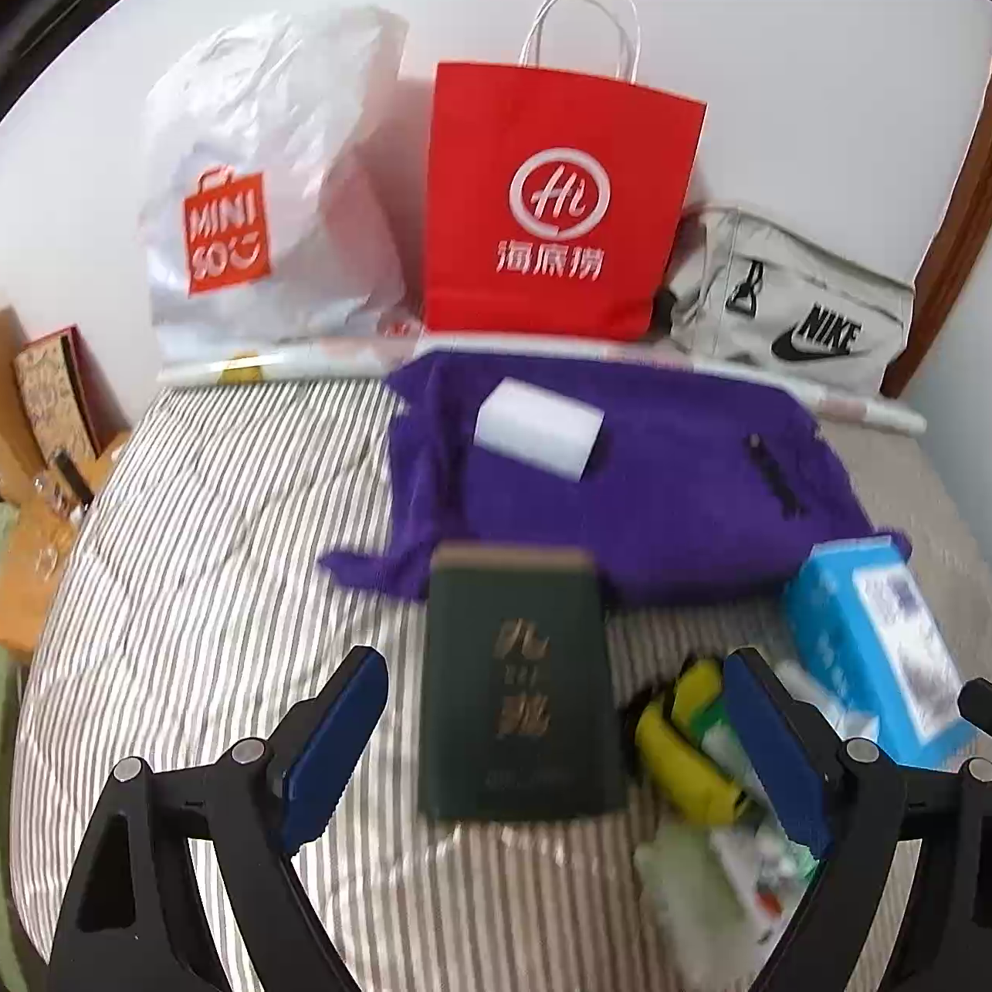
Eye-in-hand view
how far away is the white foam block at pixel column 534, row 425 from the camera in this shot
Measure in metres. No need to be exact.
0.32 metres.
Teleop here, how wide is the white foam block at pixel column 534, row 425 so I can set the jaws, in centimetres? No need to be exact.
8 centimetres.
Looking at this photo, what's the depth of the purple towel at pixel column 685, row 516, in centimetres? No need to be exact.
33 centimetres.
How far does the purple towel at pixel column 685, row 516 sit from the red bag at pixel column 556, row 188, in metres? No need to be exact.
0.29 metres.
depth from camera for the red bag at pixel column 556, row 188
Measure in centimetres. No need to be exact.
33 centimetres.
